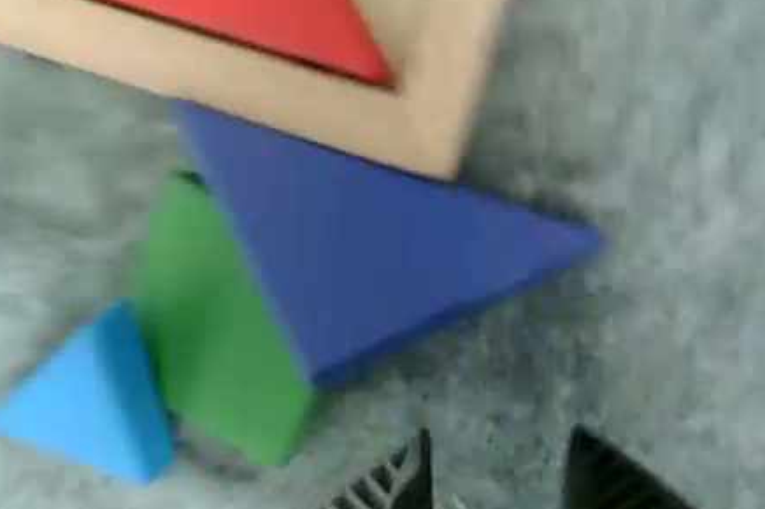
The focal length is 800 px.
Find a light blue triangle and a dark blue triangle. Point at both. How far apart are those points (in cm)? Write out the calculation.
Light blue triangle: pixel (93, 402), depth ≈ 11.3 cm
Dark blue triangle: pixel (374, 255), depth ≈ 10.3 cm
Gap across the image ≈ 4.6 cm
Depth gap = 11.3 − 10.3 = 1.0 cm
Total distance = √(gap across the image² + depth gap²) = √(4.6² + 1.0²) = 4.7 cm
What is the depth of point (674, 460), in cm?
12.3
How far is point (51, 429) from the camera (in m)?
0.120
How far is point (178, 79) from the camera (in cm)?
10.6
